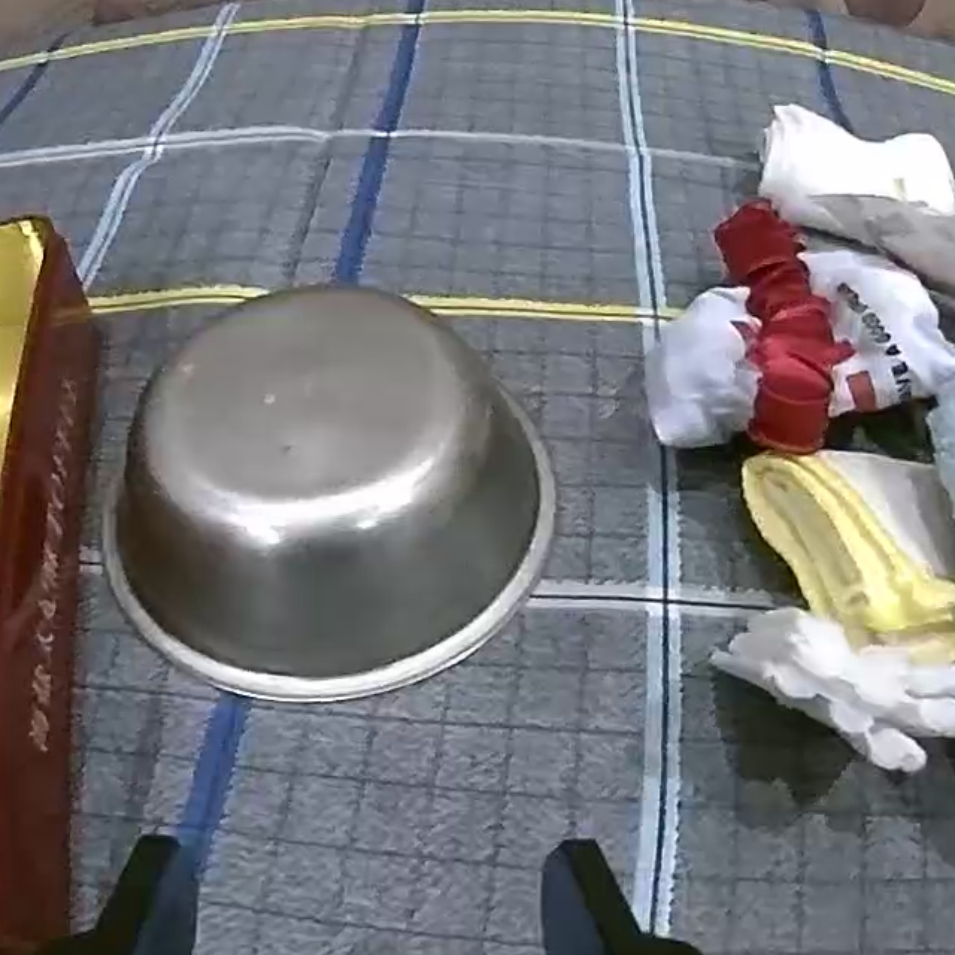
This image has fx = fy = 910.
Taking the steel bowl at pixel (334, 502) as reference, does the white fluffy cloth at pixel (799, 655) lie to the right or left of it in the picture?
right
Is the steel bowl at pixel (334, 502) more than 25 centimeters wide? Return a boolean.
false
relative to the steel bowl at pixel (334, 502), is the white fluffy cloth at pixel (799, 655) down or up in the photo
down
